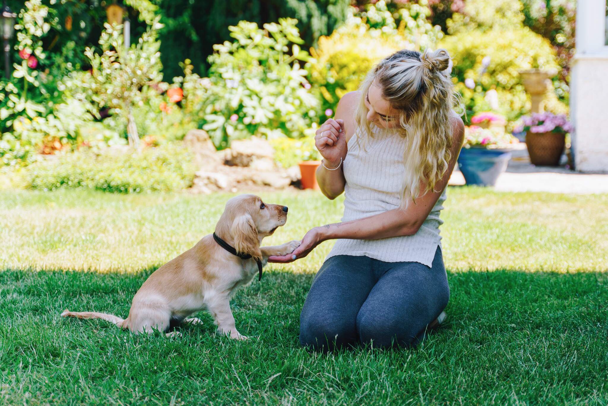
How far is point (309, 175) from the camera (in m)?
7.367
